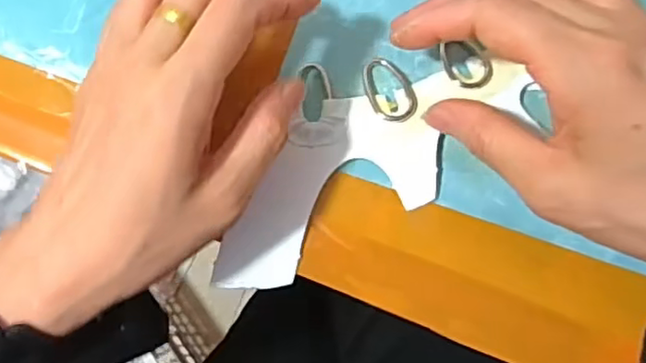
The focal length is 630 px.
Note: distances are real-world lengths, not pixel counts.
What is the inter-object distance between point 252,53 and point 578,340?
0.644ft

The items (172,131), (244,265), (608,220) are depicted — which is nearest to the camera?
(172,131)

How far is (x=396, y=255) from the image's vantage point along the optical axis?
0.295 metres

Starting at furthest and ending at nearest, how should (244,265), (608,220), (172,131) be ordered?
(244,265) > (608,220) > (172,131)

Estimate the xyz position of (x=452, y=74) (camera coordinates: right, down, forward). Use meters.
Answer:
(0.059, -0.050, 0.307)

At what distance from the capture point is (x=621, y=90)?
0.218 meters

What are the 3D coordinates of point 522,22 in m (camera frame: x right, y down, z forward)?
(0.067, -0.054, 0.229)

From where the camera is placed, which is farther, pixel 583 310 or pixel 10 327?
pixel 583 310

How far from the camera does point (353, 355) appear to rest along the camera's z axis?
45.7 centimetres

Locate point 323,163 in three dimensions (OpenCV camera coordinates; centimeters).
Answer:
(-0.1, -0.9, 29.6)

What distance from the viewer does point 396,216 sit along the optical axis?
0.296 meters

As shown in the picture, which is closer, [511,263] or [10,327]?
[10,327]

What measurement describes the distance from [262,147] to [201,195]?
0.031 m

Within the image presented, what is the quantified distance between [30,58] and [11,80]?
1.5cm

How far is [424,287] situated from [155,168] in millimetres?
142

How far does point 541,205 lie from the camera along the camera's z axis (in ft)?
0.804

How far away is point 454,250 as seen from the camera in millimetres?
296

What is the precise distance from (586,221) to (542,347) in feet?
0.265

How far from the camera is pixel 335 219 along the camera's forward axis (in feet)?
0.970

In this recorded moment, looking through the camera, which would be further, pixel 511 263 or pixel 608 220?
pixel 511 263

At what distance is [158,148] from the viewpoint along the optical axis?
0.210 m

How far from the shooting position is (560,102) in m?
0.227

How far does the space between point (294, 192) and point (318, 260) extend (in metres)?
0.033
